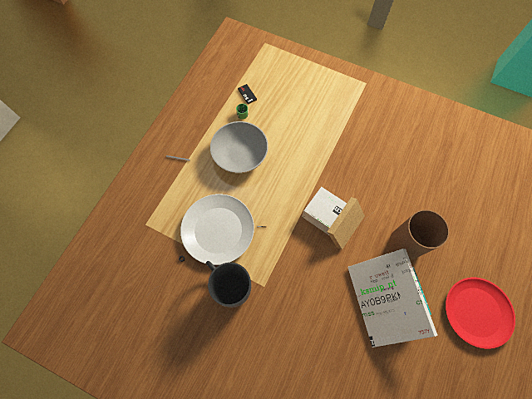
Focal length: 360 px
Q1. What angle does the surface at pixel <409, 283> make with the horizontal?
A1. Approximately 41°

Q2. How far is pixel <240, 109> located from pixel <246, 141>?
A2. Approximately 10.4cm

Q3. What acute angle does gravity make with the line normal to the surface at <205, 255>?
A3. Approximately 28°

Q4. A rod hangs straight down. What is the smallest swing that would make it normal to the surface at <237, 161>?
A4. Approximately 2°

